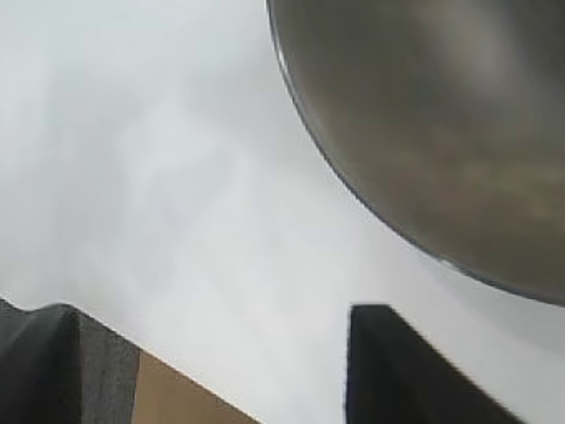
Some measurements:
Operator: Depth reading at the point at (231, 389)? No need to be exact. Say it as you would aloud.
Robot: Three hundred ninety-nine millimetres
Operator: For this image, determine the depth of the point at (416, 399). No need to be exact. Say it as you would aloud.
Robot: Ninety-four millimetres
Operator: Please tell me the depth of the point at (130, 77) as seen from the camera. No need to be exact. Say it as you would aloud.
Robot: Four hundred thirty-six millimetres
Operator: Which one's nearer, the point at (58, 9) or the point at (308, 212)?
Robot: The point at (308, 212)
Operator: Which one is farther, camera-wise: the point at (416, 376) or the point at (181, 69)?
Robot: The point at (181, 69)
